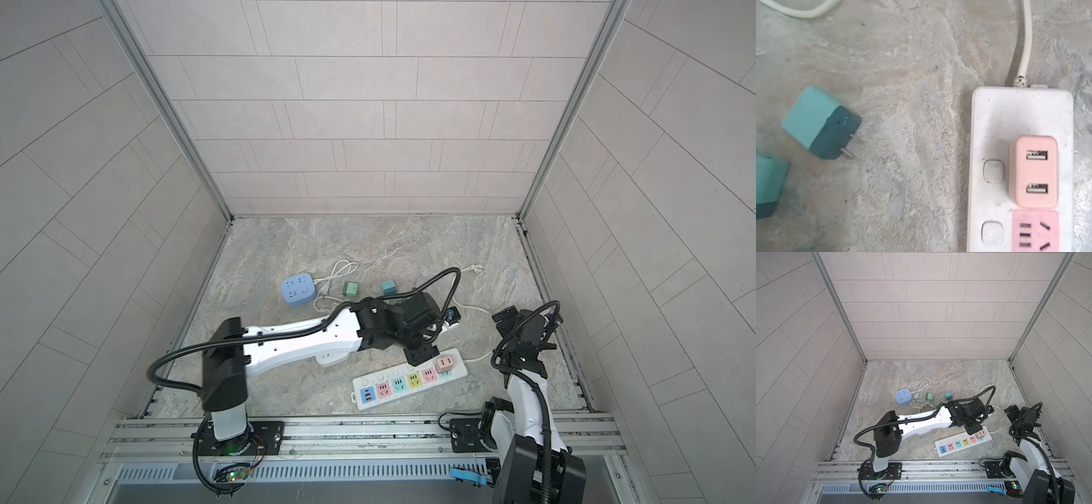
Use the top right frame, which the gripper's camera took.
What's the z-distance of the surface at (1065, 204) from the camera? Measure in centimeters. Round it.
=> Roughly 19 centimeters from the viewpoint.
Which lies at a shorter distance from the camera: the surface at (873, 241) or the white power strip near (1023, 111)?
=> Going with the white power strip near (1023, 111).
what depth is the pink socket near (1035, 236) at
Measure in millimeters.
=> About 196 millimeters.
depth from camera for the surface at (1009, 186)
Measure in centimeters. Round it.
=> Maybe 19 centimeters.
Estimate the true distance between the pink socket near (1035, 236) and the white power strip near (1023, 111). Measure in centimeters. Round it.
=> I'd say 9 centimeters.
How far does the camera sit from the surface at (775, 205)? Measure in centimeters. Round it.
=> I'd estimate 27 centimeters.
